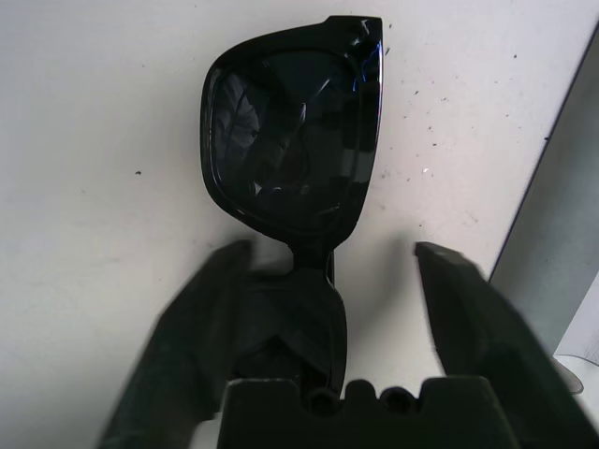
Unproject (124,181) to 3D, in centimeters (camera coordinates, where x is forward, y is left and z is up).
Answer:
(11.8, 5.4, 1.3)

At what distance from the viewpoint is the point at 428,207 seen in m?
0.14

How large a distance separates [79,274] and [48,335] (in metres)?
0.03

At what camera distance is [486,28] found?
4.72 inches

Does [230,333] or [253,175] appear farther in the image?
[253,175]

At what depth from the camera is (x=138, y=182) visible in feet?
0.39

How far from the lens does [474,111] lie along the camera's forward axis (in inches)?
5.14

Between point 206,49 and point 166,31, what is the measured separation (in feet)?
0.04

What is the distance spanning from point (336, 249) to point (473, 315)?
0.203 ft

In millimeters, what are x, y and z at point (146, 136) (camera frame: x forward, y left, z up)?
(114, 46, 27)

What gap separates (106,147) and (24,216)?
0.116 ft

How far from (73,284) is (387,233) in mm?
116

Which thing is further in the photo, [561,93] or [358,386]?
[561,93]

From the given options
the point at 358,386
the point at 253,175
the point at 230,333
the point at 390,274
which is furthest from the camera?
the point at 390,274

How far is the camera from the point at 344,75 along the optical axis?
4.25 inches

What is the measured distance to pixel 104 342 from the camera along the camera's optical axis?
14.0 centimetres

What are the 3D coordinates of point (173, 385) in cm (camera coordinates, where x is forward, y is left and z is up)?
(7.1, 2.4, -3.2)

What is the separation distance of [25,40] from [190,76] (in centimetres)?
4.3

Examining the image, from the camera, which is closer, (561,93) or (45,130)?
(45,130)

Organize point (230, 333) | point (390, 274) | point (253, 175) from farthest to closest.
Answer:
point (390, 274)
point (253, 175)
point (230, 333)

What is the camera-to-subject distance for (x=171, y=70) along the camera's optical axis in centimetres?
10.8

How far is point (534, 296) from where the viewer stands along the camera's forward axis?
0.14m

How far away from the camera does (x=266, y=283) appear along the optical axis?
0.433ft
